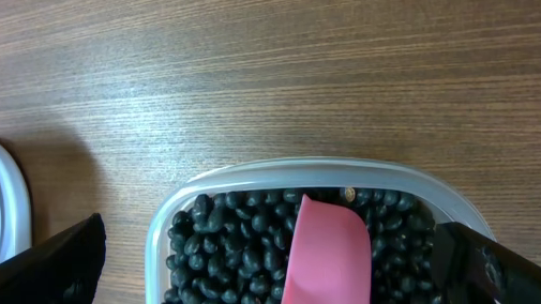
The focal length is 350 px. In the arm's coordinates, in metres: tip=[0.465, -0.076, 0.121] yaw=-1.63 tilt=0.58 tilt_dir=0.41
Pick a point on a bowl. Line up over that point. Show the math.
Bowl: at (312, 171)
Where the gripper would land: (318, 198)
Gap right in the image: about -0.002 m
Gap up in the image: about 0.012 m
Image right, in the arm's axes = (cos(yaw), sin(yaw)) = (cos(-1.63), sin(-1.63)) = (-0.059, -0.998)
Image up, in the arm's axes = (-sin(yaw), cos(yaw)) = (0.998, -0.059)
Move = gap right * image right + gap up * image up = -0.002 * (-0.059, -0.998) + 0.012 * (0.998, -0.059) = (0.012, 0.001) m
New position = tip + move = (0.465, -0.076) + (0.012, 0.001) = (0.477, -0.075) m
Distance to move = sqrt(0.012^2 + 0.001^2) = 0.012 m
Lined up to begin with (within 0.02 m)? 0.012 < 0.02, so yes
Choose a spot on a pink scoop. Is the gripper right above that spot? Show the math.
Pink scoop: at (328, 270)
Where the gripper would land: (318, 198)
Gap right in the image: about 0.007 m
Gap up in the image: about -0.027 m
Image right, in the arm's axes = (cos(yaw), sin(yaw)) = (cos(-1.63), sin(-1.63)) = (-0.059, -0.998)
Image up, in the arm's axes = (-sin(yaw), cos(yaw)) = (0.998, -0.059)
Move = gap right * image right + gap up * image up = 0.007 * (-0.059, -0.998) + (-0.027) * (0.998, -0.059) = (-0.027, -0.005) m
New position = tip + move = (0.465, -0.076) + (-0.027, -0.005) = (0.438, -0.081) m
Distance to move = sqrt((-0.027)^2 + (-0.005)^2) = 0.027 m
Lined up (within 0.02 m)? 0.027 >= 0.02, so no
